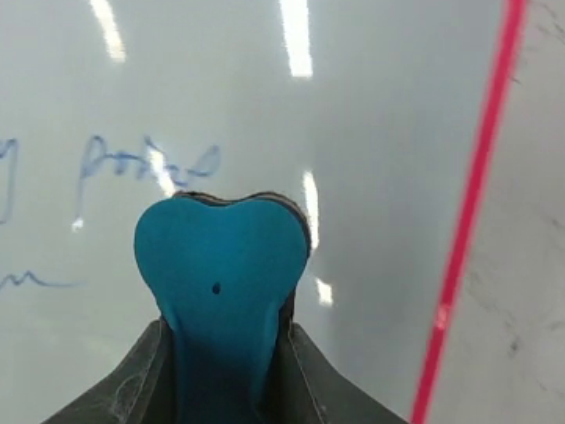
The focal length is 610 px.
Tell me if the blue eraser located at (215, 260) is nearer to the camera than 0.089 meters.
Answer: no
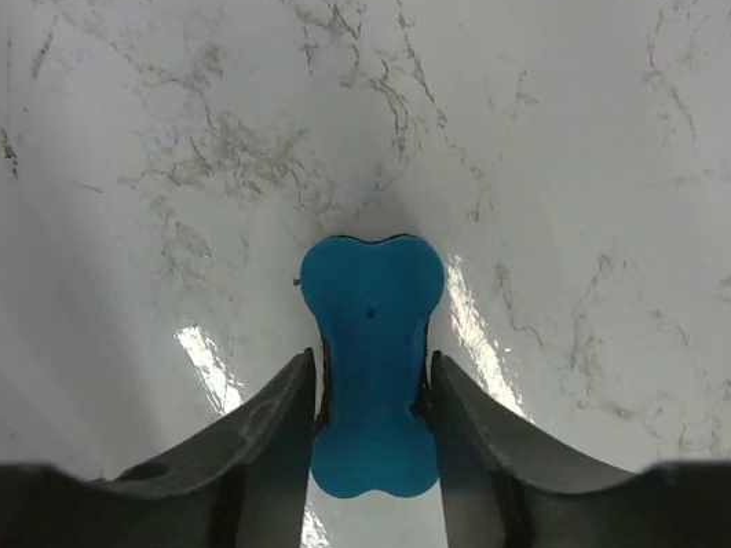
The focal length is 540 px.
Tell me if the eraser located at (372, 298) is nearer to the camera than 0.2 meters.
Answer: yes
